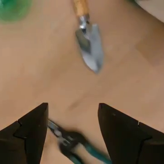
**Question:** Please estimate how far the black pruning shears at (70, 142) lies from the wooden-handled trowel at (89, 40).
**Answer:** Around 16.8 cm.

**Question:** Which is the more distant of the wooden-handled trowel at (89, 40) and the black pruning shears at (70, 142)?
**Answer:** The black pruning shears.

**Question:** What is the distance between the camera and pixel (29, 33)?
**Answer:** Around 20.5 cm.

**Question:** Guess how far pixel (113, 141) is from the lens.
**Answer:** Around 8.6 cm.

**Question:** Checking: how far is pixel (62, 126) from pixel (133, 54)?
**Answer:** Around 15.7 cm.

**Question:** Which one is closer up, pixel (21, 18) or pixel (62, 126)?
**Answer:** Pixel (21, 18).

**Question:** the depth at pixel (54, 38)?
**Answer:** Around 21.2 cm.

